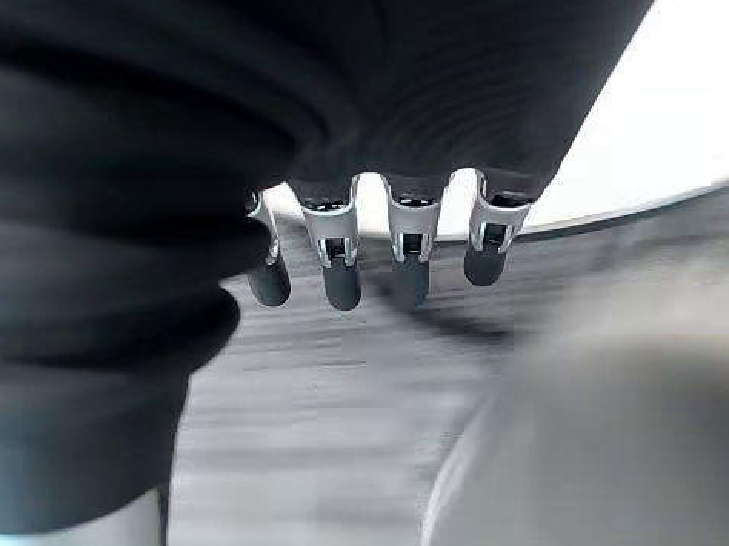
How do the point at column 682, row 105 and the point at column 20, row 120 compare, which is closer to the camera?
The point at column 20, row 120
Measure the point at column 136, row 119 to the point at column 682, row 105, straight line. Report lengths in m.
0.293 metres
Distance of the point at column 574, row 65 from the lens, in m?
0.062 metres
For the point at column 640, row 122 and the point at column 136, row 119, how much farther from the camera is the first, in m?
0.220 metres
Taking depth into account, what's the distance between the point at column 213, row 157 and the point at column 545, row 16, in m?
0.038 metres
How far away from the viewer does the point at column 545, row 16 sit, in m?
0.054 metres
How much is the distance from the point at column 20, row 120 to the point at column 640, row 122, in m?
0.293 metres
